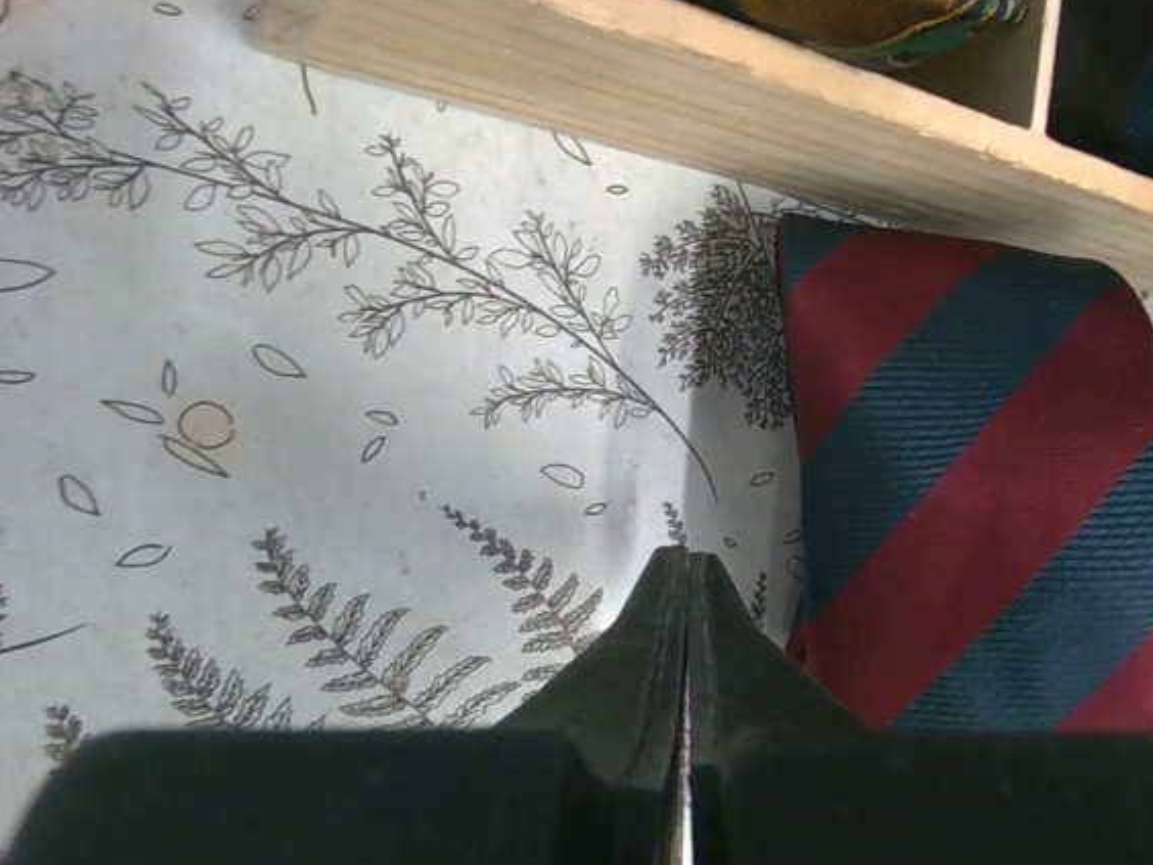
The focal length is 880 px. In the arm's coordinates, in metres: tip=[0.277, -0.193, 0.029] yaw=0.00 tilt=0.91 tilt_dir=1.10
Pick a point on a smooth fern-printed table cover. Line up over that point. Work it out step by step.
Smooth fern-printed table cover: at (313, 356)
Spot straight below the gripper: (630, 543)
Error right in the picture: about -0.056 m
Error up in the picture: about 0.035 m
Picture right, in the arm's axes = (cos(yaw), sin(yaw)) = (cos(0.00), sin(0.00)) = (1.000, 0.000)
Picture up, in the arm's axes = (-sin(yaw), cos(yaw)) = (0.000, 1.000)
Move = error right * picture right + error up * picture up = -0.056 * (1.000, 0.000) + 0.035 * (0.000, 1.000) = (-0.056, 0.035) m
Target = tip + move = (0.277, -0.193) + (-0.056, 0.035) = (0.221, -0.158) m
Distance to move = sqrt((-0.056)^2 + 0.035^2) = 0.066 m
Already lined up (within 0.02 m)? 0.066 >= 0.02, so no
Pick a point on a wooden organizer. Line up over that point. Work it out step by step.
Wooden organizer: at (536, 39)
Spot straight below the gripper: (630, 543)
Error right in the picture: about -0.032 m
Error up in the picture: about 0.076 m
Picture right, in the arm's axes = (cos(yaw), sin(yaw)) = (cos(0.00), sin(0.00)) = (1.000, 0.000)
Picture up, in the arm's axes = (-sin(yaw), cos(yaw)) = (0.000, 1.000)
Move = error right * picture right + error up * picture up = -0.032 * (1.000, 0.000) + 0.076 * (0.000, 1.000) = (-0.032, 0.076) m
Target = tip + move = (0.277, -0.193) + (-0.032, 0.076) = (0.245, -0.117) m
Distance to move = sqrt((-0.032)^2 + 0.076^2) = 0.082 m
Already lined up (within 0.02 m)? 0.082 >= 0.02, so no
